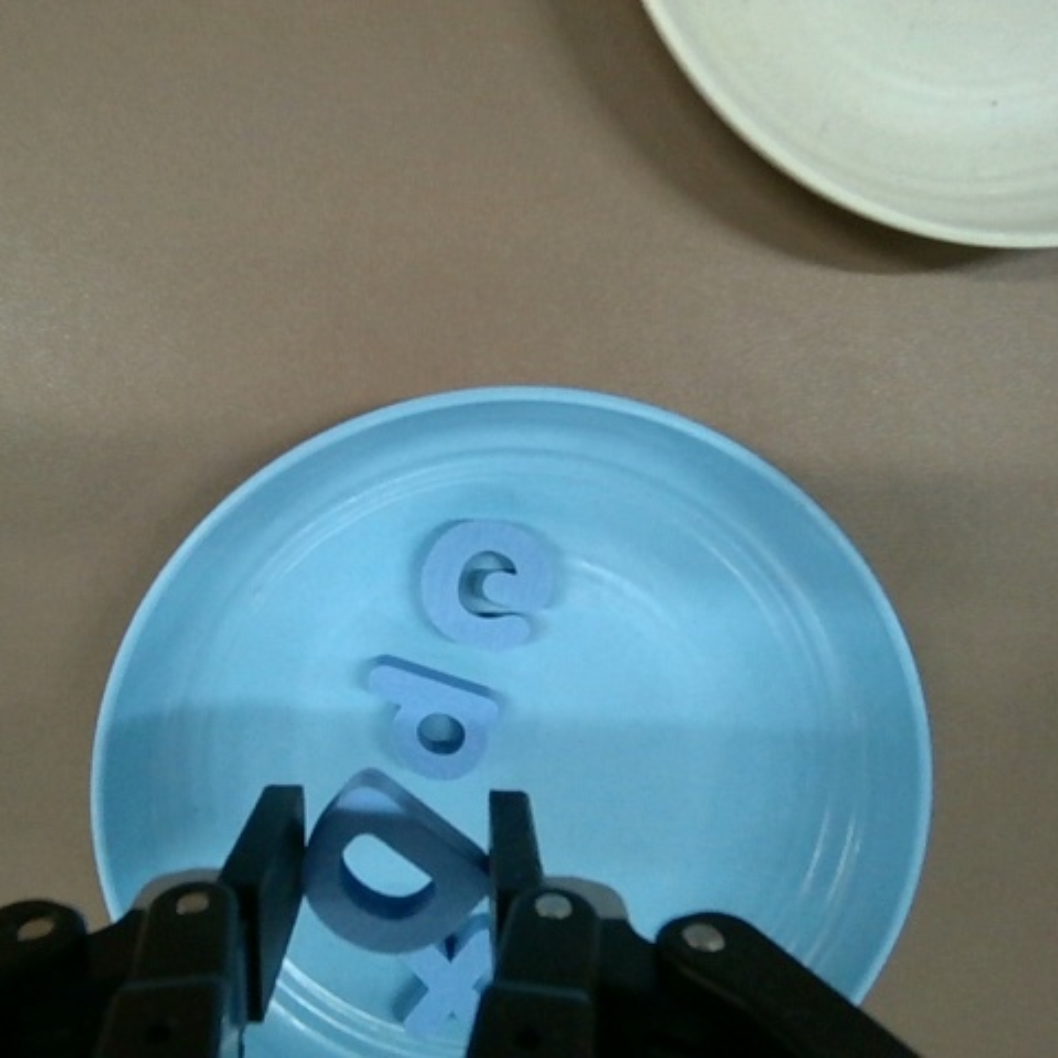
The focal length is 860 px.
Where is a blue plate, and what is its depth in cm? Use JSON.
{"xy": [713, 732], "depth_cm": 22.3}
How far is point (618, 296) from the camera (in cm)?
21.3
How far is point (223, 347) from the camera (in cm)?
21.2
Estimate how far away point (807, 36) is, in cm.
20.1
